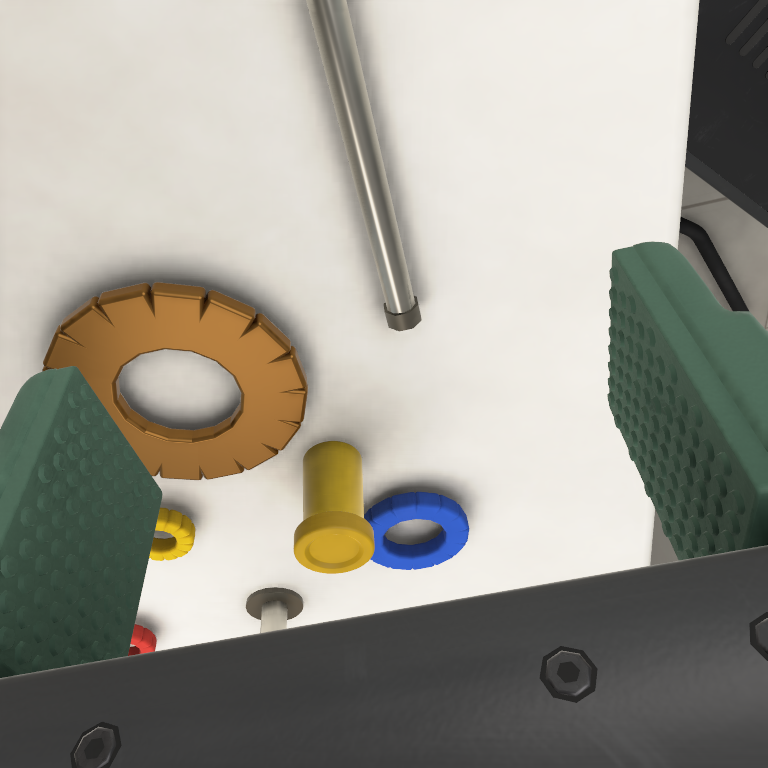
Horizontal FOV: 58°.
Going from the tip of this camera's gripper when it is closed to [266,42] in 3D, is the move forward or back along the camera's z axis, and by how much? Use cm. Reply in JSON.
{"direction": "forward", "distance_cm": 8.5}

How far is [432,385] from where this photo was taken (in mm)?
319

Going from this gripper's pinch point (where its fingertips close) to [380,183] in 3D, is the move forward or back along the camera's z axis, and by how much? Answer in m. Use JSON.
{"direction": "forward", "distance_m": 0.107}

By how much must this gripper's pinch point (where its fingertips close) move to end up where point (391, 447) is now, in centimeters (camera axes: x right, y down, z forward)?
(0.9, 3.2, 21.4)

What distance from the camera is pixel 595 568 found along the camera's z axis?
0.434 m

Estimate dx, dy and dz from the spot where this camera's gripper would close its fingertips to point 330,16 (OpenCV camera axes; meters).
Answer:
(-0.011, -0.108, 0.069)

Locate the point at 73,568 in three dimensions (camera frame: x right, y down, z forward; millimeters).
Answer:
(-49, 29, 108)

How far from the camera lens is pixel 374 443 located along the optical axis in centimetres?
34.3

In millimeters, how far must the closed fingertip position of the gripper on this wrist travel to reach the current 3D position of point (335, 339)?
168

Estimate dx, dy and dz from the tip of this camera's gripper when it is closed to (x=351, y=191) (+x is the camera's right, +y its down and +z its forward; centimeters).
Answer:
(-0.7, -7.1, 12.0)

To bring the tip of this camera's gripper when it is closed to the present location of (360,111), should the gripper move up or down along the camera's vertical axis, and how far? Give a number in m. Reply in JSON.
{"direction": "up", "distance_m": 0.088}

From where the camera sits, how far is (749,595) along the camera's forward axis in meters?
0.061

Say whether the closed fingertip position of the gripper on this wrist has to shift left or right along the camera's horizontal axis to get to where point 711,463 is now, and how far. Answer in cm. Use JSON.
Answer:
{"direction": "right", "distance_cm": 4.7}

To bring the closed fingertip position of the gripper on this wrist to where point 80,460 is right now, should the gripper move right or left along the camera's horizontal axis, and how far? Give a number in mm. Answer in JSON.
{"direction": "left", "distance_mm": 47}

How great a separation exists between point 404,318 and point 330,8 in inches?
4.51

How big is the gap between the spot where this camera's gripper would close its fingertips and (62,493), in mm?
54

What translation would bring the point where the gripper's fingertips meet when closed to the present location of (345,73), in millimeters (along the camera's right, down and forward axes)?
(-7, -96, 80)

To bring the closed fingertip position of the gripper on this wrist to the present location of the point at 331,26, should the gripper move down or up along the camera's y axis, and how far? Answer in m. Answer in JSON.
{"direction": "up", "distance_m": 0.106}
